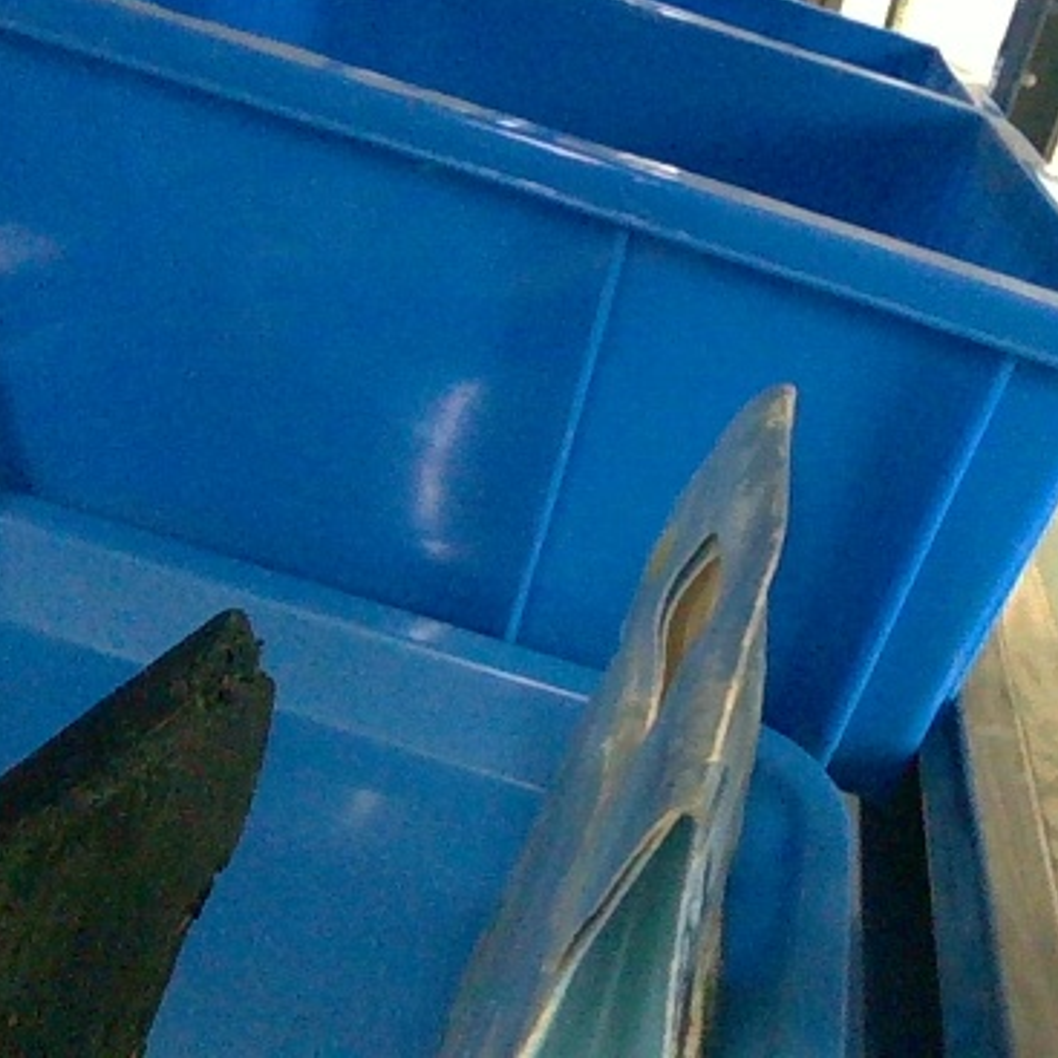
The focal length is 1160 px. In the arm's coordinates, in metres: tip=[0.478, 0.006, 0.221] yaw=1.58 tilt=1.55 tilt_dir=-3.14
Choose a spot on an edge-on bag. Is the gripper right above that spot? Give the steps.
Edge-on bag: pixel (664, 802)
Where the gripper would land: (639, 976)
Gap right in the picture ≈ 0.000 m
Gap up in the picture ≈ 0.012 m
Picture right, in the arm's axes = (cos(yaw), sin(yaw)) = (cos(1.58), sin(1.58)) = (-0.009, 1.000)
Picture up, in the arm's axes = (-sin(yaw), cos(yaw)) = (-1.000, -0.009)
Move = gap right * picture right + gap up * picture up = 0.000 * (-0.009, 1.000) + 0.012 * (-1.000, -0.009) = (-0.012, 0.000) m
Target = tip + move = (0.478, 0.006) + (-0.012, 0.000) = (0.466, 0.006) m
Length of the move = sqrt((-0.012)^2 + 0.000^2) = 0.012 m
Lined up (within 0.02 m)? 0.012 < 0.02, so yes
